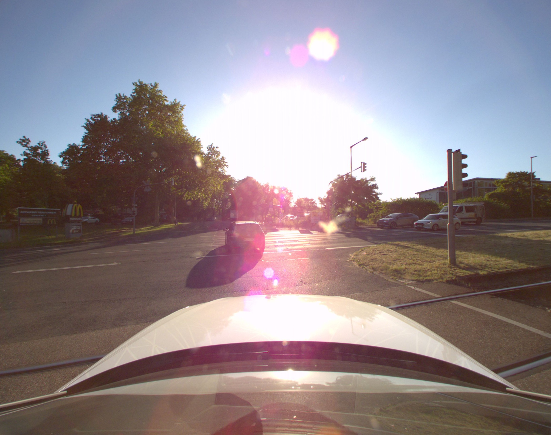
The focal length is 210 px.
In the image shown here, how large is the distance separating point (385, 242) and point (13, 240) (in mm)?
29023

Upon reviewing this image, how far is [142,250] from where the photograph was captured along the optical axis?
1196 cm

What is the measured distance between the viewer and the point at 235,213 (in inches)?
2587

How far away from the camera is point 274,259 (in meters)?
7.97

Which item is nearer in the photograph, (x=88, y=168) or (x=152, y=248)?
(x=152, y=248)

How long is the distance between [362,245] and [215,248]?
26.8 ft

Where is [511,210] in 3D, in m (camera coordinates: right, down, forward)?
(41.26, -1.06, 36.60)

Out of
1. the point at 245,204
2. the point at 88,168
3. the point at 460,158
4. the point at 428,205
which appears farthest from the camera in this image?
the point at 245,204

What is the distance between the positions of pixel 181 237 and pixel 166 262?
13.2m

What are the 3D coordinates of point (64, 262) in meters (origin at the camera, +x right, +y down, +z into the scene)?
(-9.36, 2.00, 8.96)

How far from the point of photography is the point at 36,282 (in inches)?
233

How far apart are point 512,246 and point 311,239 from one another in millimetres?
9741

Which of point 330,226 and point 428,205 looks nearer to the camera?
point 330,226

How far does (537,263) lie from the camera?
6013 millimetres

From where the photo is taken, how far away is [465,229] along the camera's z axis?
61.8ft

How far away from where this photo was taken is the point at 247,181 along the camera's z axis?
2608 inches

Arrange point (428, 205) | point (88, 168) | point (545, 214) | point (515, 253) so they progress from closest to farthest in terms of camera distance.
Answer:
point (515, 253), point (88, 168), point (428, 205), point (545, 214)

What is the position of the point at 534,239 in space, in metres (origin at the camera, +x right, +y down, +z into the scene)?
(13.16, 1.17, 10.64)

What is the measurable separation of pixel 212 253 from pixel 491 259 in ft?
33.9

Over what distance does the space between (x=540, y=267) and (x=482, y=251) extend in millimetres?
1871

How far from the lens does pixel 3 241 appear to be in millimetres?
17129

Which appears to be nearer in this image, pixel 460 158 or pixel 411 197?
pixel 460 158

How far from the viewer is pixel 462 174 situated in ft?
19.5
